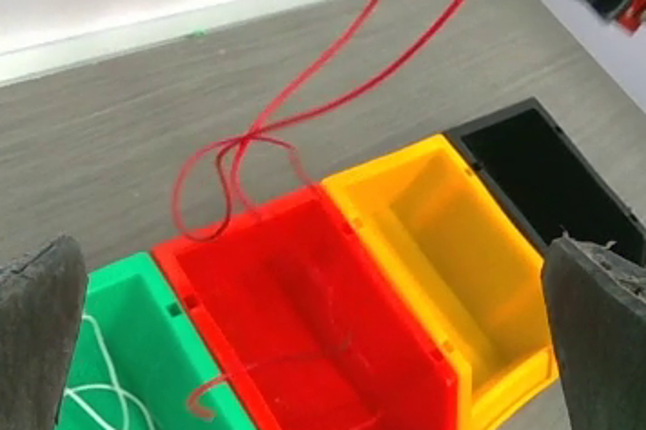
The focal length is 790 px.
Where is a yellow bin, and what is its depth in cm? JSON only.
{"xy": [456, 256], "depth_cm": 56.5}
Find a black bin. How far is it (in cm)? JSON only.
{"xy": [536, 173], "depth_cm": 64.4}
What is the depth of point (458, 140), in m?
0.562
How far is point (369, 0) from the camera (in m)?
0.748
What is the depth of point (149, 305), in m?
0.389
